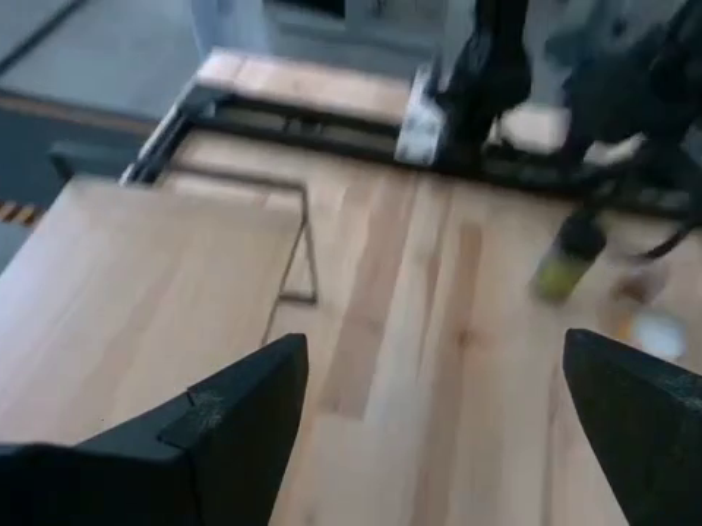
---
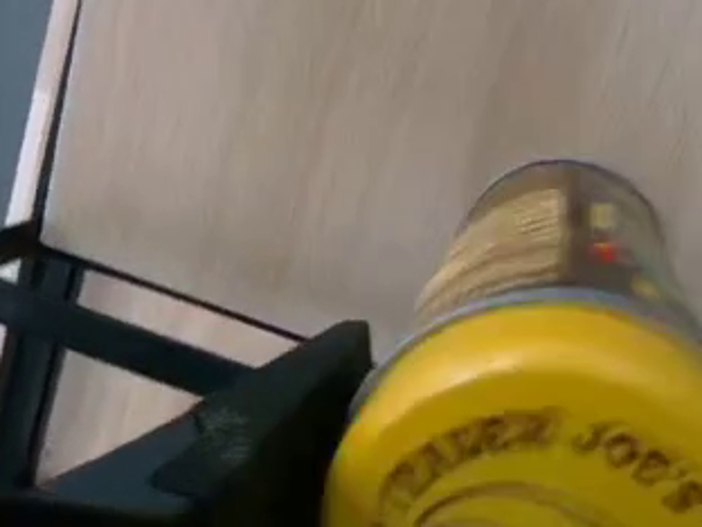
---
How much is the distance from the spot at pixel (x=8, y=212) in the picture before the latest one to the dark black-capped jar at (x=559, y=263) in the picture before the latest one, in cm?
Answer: roughly 179.6 centimetres
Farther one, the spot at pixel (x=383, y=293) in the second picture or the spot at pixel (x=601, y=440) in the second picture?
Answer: the spot at pixel (x=383, y=293) in the second picture
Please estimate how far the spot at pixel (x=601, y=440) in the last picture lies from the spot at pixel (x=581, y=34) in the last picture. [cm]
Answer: roughly 25.9 centimetres
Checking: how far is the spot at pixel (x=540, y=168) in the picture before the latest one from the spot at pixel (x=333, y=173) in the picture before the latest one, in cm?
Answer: roughly 27.5 centimetres
